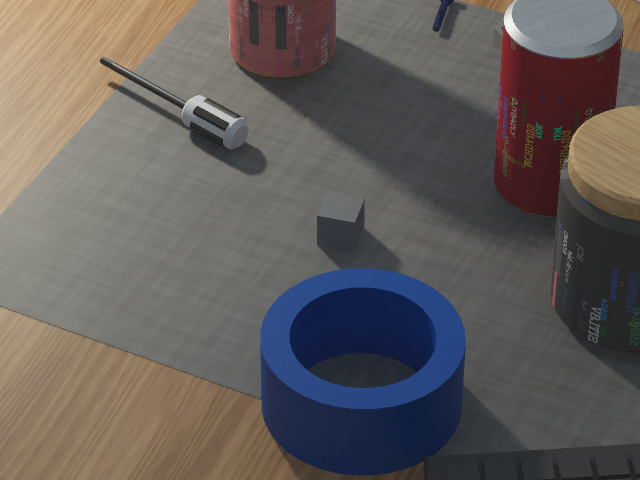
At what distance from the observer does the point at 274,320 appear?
129.8 cm

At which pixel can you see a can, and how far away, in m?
(551,92), 1.371 m

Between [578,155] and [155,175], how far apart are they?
27.9cm

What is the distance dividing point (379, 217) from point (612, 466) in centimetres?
24.2

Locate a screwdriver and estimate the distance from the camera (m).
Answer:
(196,112), 1.478 m

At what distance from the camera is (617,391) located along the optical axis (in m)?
1.33

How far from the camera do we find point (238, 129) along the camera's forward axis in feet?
4.82

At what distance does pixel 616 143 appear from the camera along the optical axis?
1314mm

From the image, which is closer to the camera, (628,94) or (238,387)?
(238,387)

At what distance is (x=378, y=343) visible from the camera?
1343mm

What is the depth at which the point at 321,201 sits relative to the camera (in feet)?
4.74

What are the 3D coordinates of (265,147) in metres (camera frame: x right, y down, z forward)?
(-0.032, -0.055, 1.483)

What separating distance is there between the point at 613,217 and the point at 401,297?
4.68 inches

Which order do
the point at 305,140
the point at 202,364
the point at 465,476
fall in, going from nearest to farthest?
the point at 465,476 < the point at 202,364 < the point at 305,140

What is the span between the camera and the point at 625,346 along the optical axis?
1.34 metres

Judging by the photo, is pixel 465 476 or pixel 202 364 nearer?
pixel 465 476

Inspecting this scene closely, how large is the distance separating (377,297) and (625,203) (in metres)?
0.14

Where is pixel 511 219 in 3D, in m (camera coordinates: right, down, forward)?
(0.110, -0.012, 1.434)

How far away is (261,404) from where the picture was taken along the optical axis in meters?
1.31
